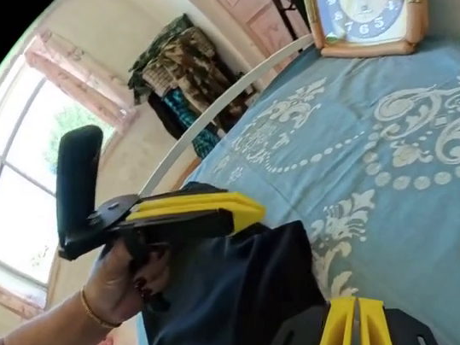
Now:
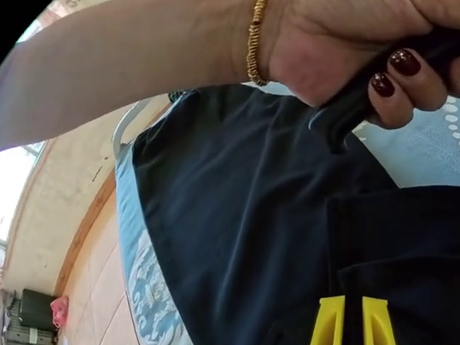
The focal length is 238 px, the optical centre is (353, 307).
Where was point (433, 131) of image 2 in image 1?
[446, 308]
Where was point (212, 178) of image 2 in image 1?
[202, 342]
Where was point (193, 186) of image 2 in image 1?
[188, 343]
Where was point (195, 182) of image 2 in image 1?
[189, 338]
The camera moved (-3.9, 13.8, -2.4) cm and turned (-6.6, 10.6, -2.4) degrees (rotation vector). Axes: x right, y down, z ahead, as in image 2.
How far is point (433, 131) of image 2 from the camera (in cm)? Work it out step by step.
Same point in image 1: (446, 308)
Lens distortion: too large to triangulate
Estimated depth ~ 16.7 cm
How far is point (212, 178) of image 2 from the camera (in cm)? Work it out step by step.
Same point in image 1: (202, 342)
Lens distortion: too large to triangulate
Estimated depth ~ 20.2 cm
